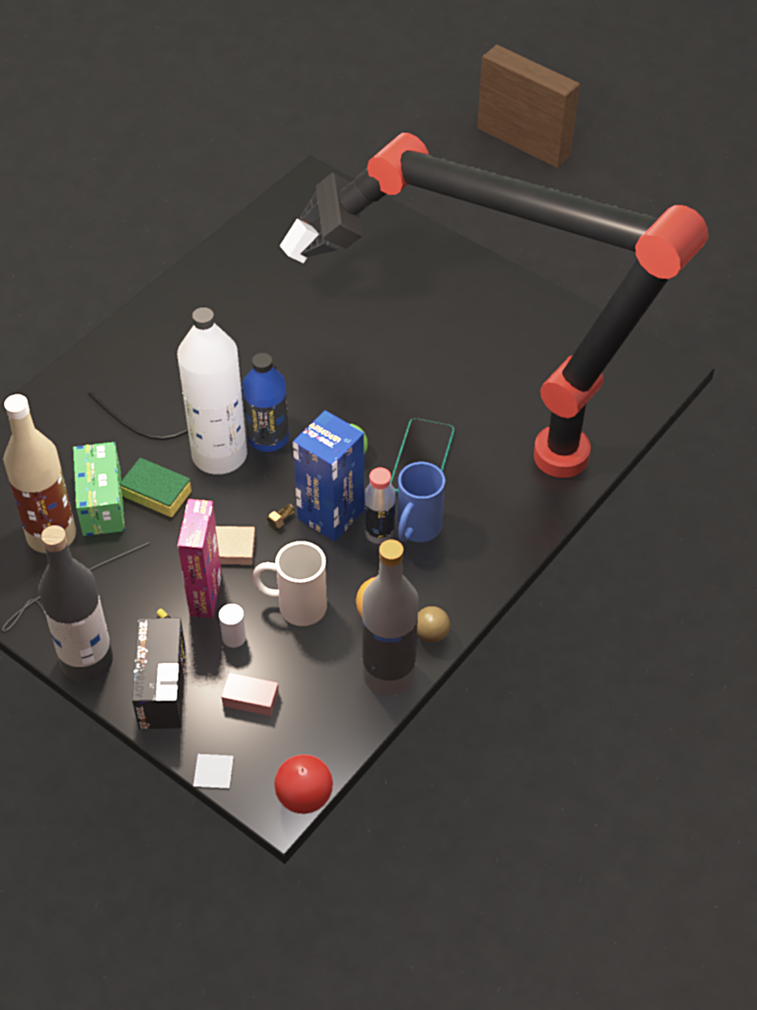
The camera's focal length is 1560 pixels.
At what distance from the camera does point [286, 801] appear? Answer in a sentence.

It's 6.8 ft away.

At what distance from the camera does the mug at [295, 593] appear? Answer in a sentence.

It's 7.3 ft away.

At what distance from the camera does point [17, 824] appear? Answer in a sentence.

It's 9.6 ft away.

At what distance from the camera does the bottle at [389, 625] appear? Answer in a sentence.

It's 6.8 ft away.

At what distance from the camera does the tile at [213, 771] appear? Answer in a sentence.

It's 7.0 ft away.

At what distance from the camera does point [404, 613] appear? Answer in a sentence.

It's 6.8 ft away.

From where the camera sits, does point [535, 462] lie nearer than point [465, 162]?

Yes

